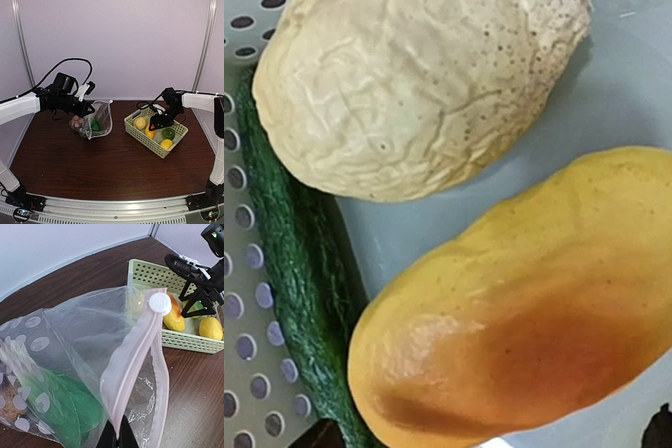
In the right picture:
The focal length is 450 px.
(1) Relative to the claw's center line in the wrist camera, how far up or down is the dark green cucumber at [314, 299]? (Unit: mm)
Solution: 5 mm up
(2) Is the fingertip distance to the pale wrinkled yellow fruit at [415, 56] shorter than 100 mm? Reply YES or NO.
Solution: YES
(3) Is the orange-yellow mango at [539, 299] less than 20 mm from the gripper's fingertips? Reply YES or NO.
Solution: NO
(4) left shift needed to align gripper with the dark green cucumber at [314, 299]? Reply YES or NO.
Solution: YES
